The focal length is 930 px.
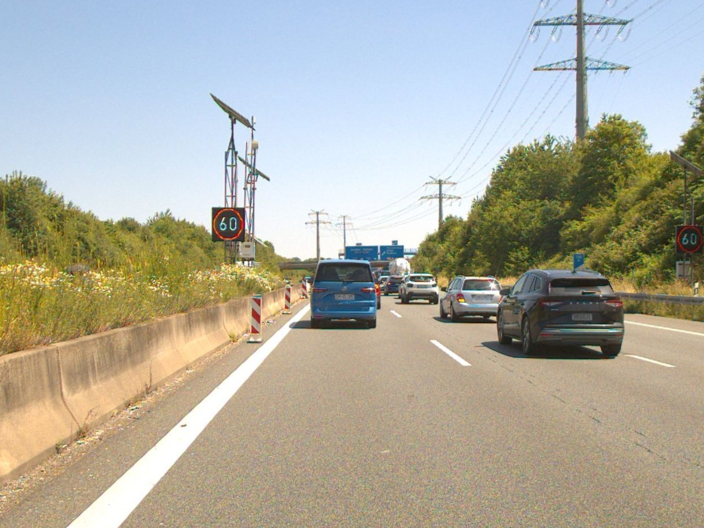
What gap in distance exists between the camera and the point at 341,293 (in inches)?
1011

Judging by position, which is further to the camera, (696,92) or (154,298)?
(696,92)

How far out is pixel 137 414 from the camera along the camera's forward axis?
9918 mm

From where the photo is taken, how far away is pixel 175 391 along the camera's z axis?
39.6 feet

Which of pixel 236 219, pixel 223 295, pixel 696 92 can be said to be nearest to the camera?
pixel 223 295

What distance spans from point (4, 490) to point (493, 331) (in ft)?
64.7

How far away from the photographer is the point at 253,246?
119 ft

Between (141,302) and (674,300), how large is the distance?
27355 millimetres

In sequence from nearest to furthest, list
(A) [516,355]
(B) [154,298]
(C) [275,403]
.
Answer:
(C) [275,403] → (B) [154,298] → (A) [516,355]

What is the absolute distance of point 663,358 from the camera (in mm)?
17217

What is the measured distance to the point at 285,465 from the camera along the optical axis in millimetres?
7451

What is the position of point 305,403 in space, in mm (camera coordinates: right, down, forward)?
(-549, 1581, 11007)

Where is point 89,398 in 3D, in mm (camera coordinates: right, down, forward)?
(-2586, 1267, 9160)

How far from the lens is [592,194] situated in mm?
78909

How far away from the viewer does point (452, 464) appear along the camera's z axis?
750cm

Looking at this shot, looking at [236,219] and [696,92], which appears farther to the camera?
[696,92]

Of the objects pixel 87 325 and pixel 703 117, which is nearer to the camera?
pixel 87 325

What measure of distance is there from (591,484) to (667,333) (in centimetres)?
1830

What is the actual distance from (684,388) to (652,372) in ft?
6.50

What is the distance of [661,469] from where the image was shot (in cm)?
728

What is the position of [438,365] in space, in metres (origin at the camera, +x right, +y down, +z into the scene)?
(1.46, 1.63, 15.57)

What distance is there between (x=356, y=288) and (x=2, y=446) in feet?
62.7

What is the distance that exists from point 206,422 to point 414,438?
2.24m
